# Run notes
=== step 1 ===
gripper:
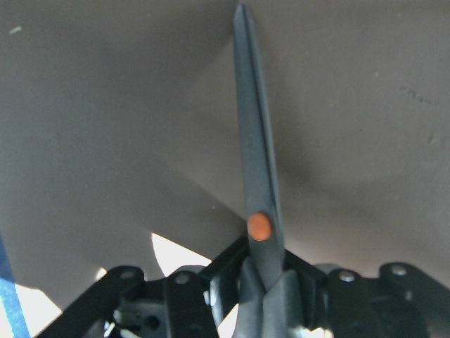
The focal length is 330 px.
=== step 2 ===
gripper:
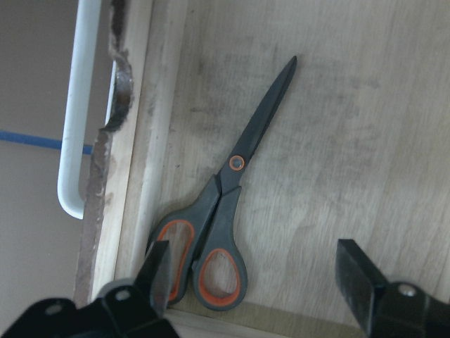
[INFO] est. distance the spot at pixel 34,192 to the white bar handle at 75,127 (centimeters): 18.5
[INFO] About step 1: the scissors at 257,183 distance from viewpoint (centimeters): 12.7
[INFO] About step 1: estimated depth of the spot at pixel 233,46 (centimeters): 12.1
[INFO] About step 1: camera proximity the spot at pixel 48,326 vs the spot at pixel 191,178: spot at pixel 48,326
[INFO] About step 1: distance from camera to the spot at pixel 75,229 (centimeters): 14.3
